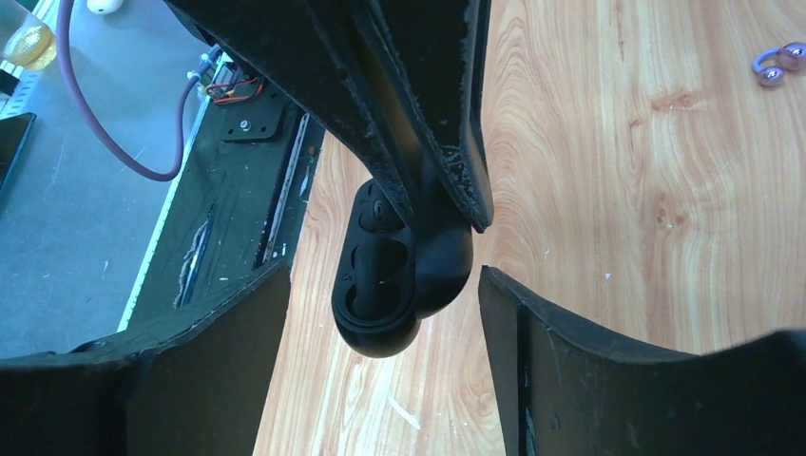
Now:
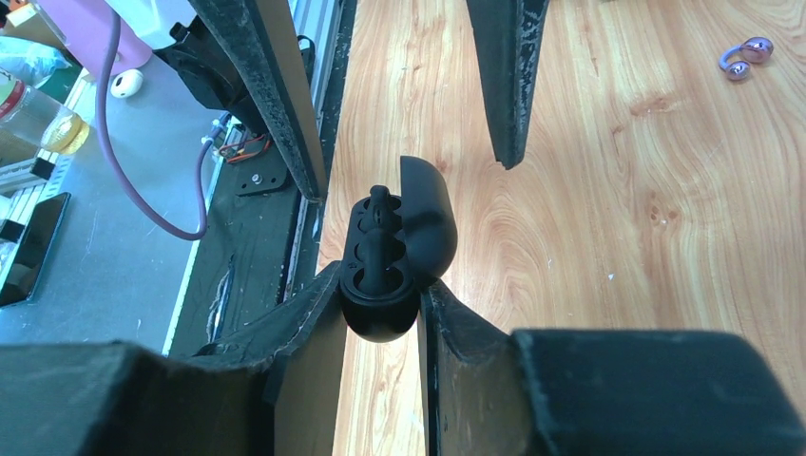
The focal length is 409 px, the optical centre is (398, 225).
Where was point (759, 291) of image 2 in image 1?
[755, 308]
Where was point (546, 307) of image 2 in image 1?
hidden
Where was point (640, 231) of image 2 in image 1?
[644, 232]
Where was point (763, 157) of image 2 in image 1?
[781, 171]
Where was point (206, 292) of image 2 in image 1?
[181, 240]
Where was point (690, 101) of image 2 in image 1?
[715, 102]
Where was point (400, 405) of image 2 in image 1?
on the gripper
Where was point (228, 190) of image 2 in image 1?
[213, 134]
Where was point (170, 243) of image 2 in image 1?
[145, 183]
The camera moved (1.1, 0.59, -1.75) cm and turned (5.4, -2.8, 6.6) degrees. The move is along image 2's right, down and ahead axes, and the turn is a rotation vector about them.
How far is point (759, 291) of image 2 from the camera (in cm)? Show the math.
In image 1: (755, 308)
Lens distortion: small
Corrected for the turn = (755, 308) rotated by (-5.4, 2.8, -6.6) degrees = (810, 308)
Parallax in x = 810 - 759 = 51 px
Pixels from centre = 810 - 398 = 412 px
Depth = (focal length · move right - pixels from centre · move ahead) / parallax = (409 · 1.1 - 412 · (-1.75)) / 51 = (449.9 - (-721)) / 51 = 1170.9 / 51 = 23.0 cm
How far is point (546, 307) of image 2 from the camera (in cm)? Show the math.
In image 1: hidden, so can't triangulate
Depth ≈ 27.8 cm
